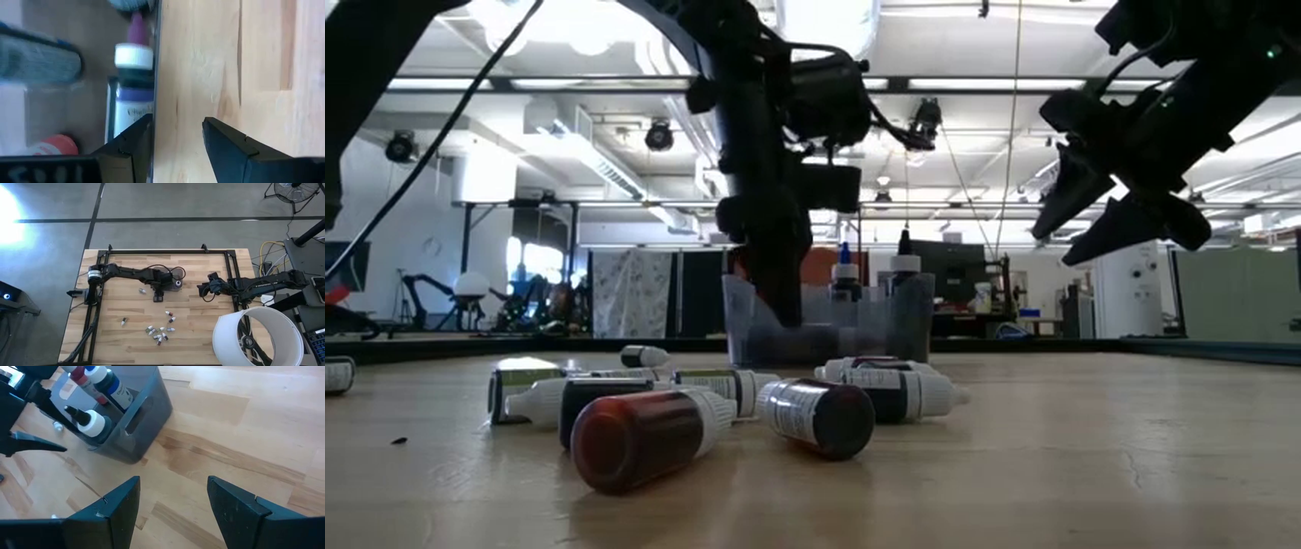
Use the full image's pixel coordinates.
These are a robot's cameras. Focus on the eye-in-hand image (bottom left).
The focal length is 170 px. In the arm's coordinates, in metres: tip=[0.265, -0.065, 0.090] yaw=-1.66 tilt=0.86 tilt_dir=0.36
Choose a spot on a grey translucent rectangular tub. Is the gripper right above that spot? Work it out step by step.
Grey translucent rectangular tub: pixel (133, 419)
Going straight down, the gripper lands at: (210, 502)
Error right in the picture ≈ -0.061 m
Error up in the picture ≈ 0.087 m
Picture right, in the arm's axes = (cos(yaw), sin(yaw)) = (cos(-1.66), sin(-1.66)) = (-0.089, -0.996)
Picture up, in the arm's axes = (-sin(yaw), cos(yaw)) = (0.996, -0.089)
Move = error right × picture right + error up × picture up = -0.061 × (-0.089, -0.996) + 0.087 × (0.996, -0.089) = (0.092, 0.053) m
New position = tip + move = (0.265, -0.065) + (0.092, 0.053) = (0.357, -0.012) m
Length of the move = √(0.092² + 0.053²) = 0.106 m
Lined up (within 0.02 m)? 0.106 ≥ 0.02, so no
